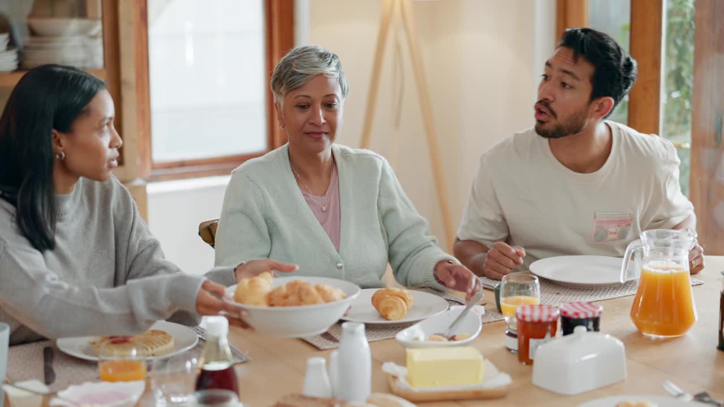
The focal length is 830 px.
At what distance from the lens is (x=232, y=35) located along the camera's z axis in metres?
3.88

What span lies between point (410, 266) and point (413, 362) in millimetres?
789

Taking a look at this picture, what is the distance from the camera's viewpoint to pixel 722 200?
3.08 m

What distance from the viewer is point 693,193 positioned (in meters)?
3.14

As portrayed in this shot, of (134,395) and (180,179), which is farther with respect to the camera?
(180,179)

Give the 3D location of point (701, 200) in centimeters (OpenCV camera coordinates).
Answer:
(128, -1, 312)

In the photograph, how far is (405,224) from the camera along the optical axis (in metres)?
2.20

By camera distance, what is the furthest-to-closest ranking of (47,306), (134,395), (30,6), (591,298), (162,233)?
(162,233) > (30,6) > (591,298) > (47,306) > (134,395)

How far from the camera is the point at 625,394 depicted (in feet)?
4.43

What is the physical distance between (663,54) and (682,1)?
0.21 meters

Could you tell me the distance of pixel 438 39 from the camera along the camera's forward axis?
3.93m

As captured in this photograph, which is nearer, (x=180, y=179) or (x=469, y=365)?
(x=469, y=365)

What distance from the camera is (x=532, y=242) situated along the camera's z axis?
2.40 metres

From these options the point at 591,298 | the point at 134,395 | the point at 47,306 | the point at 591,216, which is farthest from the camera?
the point at 591,216

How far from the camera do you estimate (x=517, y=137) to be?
8.10ft

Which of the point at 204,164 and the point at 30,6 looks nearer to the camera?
the point at 30,6

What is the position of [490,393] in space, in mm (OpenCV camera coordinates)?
(207, 305, 1331)

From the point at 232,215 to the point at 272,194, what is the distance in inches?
4.6

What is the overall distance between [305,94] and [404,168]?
202 centimetres

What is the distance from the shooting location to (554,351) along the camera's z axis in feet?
4.50

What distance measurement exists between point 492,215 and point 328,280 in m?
0.91

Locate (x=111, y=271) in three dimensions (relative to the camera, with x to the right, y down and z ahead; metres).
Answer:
(-0.54, 0.15, 1.80)

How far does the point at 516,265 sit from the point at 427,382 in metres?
0.78
